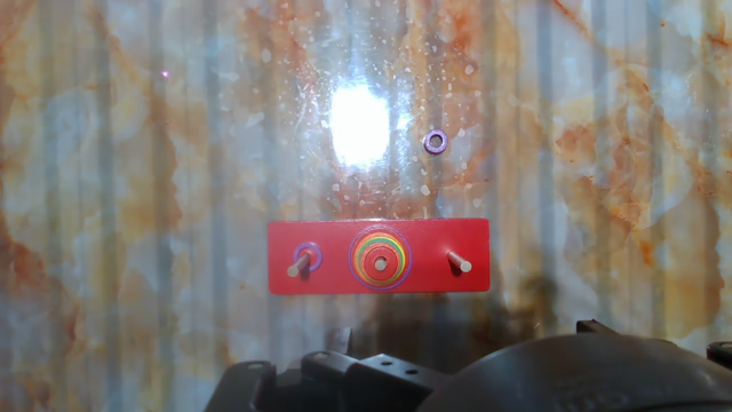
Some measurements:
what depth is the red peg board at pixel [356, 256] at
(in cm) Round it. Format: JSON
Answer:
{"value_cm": 39}
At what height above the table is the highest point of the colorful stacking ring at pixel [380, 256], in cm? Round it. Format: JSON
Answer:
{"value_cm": 7}
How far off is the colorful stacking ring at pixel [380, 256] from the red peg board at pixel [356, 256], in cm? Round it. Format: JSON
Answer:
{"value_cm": 3}
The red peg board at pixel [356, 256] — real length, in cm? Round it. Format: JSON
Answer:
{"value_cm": 18}
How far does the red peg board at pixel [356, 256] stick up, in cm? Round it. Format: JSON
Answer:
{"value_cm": 7}
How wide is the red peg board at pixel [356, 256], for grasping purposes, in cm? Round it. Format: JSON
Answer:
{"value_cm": 6}
